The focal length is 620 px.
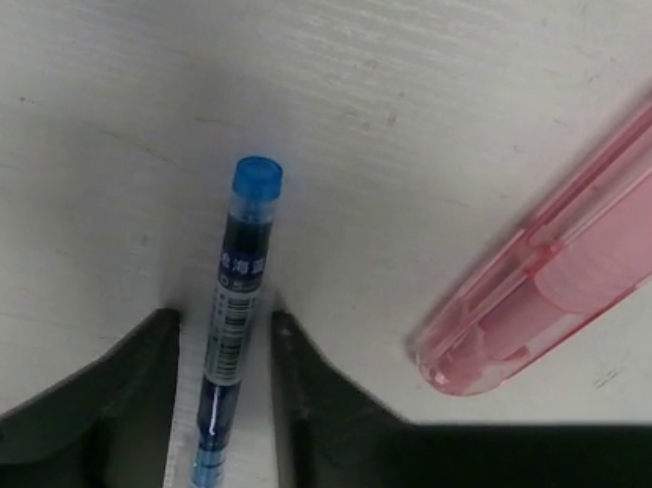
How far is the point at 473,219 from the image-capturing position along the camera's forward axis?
13.5cm

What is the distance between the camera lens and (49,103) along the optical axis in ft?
0.365

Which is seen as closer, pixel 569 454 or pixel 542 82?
pixel 569 454

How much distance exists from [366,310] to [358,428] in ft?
0.229

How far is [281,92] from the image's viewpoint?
115mm

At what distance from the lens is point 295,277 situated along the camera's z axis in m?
0.141

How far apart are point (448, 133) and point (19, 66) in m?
0.081

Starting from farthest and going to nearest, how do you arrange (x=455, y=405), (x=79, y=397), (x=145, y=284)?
(x=455, y=405), (x=145, y=284), (x=79, y=397)

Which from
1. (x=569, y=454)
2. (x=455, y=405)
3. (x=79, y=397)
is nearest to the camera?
(x=569, y=454)

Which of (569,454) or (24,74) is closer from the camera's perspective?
(569,454)

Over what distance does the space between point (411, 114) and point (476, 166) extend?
0.018m

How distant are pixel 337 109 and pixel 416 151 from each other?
0.018 meters

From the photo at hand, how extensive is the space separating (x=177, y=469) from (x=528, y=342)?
0.348 ft

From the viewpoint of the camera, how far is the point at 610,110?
123mm

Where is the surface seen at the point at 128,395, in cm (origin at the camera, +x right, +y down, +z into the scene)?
(-2.9, 2.3, 8.8)

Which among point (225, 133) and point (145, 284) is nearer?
point (225, 133)

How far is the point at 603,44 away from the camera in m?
0.115

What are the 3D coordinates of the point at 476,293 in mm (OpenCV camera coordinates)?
(33, 11, 143)

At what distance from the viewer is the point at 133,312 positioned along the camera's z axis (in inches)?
5.63

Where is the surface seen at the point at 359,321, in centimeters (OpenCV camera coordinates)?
(0.8, 1.9, 15.0)

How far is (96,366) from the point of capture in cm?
10.0

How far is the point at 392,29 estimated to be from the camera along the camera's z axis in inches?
4.33

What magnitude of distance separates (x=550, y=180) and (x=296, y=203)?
0.168ft
